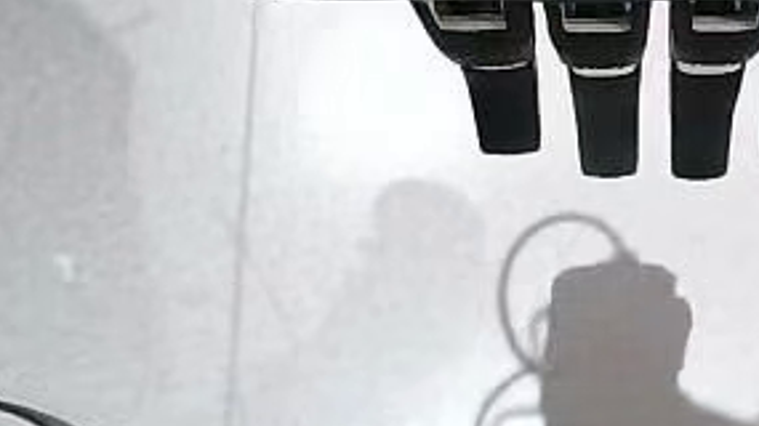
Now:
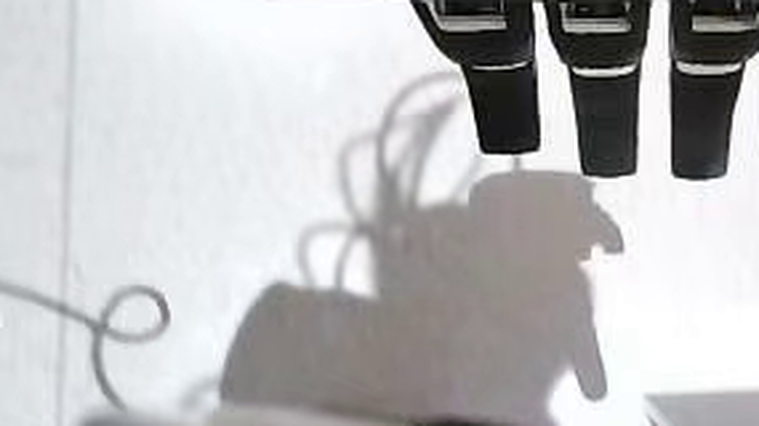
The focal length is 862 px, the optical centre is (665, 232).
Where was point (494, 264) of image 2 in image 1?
[651, 390]
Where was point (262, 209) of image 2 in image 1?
[417, 337]
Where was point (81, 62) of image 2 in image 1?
[251, 200]
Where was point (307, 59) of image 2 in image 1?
[462, 187]
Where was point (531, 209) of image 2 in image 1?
[687, 329]
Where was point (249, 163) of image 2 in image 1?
[405, 292]
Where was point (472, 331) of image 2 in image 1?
out of view
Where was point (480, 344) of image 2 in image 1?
out of view
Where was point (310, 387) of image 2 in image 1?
out of view
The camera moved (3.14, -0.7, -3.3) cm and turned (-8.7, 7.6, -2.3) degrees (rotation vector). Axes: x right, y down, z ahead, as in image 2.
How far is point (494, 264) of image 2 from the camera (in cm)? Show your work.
Same point in image 1: (651, 390)
Lens distortion: small
Corrected for the turn = (651, 390) rotated by (8.7, -7.6, 2.3) degrees = (533, 255)
Disparity in x = 533 - 494 = 39 px
Pixels from centre = 533 - 665 = -132 px
Depth = (focal length * move right - pixels from centre * move ahead) / disparity = (862 * 3.14 - (-132) * (-3.3)) / 39 = (2706.68 - 435.6) / 39 = 2271.08 / 39 = 58.2 cm
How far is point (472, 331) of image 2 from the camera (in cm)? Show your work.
Same point in image 1: out of view, so can't triangulate
Depth by eye: about 56.6 cm
